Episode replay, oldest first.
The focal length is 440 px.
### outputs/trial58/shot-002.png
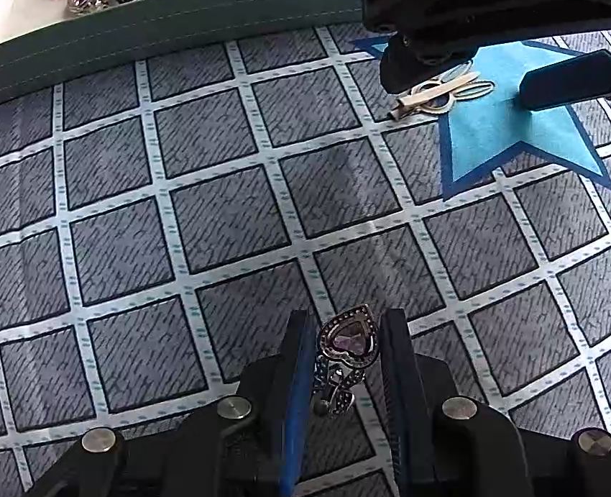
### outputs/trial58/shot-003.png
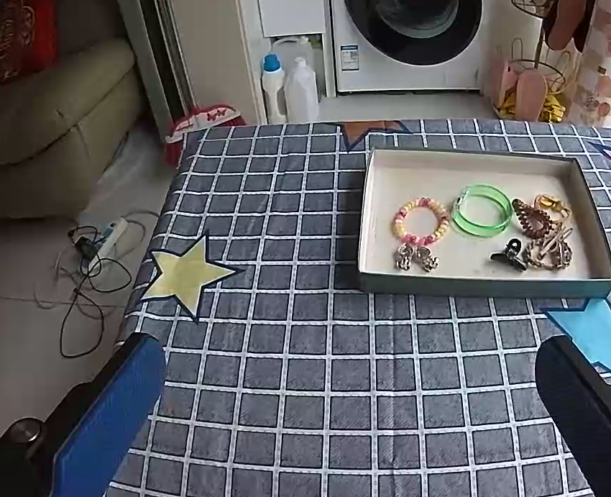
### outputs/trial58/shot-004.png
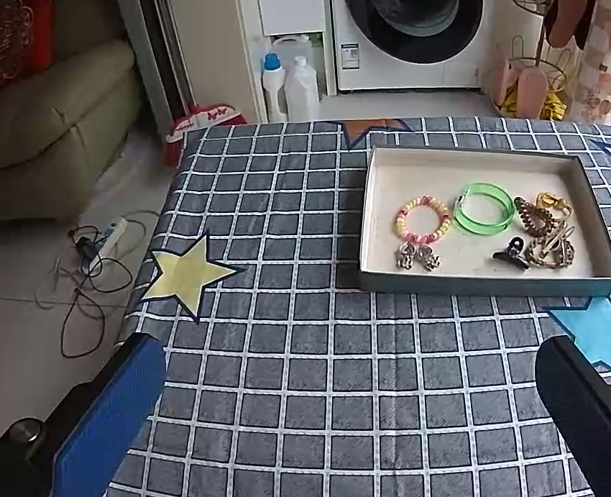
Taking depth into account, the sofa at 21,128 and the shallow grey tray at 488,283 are 47.4 in apart.
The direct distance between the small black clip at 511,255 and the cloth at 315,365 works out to 9.6 in.
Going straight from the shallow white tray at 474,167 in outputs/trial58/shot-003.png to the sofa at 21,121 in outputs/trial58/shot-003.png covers 45.3 in.
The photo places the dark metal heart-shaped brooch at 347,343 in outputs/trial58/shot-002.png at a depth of 5.0 in.
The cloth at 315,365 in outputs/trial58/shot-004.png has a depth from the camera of 16.8 in.
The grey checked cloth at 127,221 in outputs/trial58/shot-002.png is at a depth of 6.2 in.
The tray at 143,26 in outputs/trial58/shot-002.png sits 6.4 in from the camera.
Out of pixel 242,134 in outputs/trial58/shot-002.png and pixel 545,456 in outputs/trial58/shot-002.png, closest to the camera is pixel 545,456 in outputs/trial58/shot-002.png.
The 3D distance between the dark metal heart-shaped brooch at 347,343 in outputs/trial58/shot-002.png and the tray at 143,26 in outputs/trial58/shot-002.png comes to 5.9 in.
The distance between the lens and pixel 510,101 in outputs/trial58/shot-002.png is 7.1 in.
